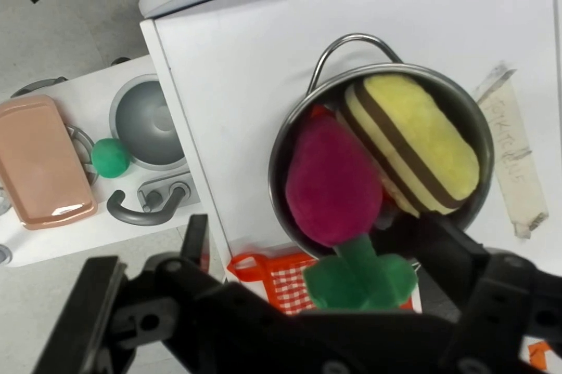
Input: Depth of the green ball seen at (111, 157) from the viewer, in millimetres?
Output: 625 millimetres
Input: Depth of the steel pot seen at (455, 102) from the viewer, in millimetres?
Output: 198 millimetres
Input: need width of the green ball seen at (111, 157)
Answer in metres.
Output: 0.058 metres
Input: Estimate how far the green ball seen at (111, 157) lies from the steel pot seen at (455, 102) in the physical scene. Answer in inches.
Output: 21.2 inches
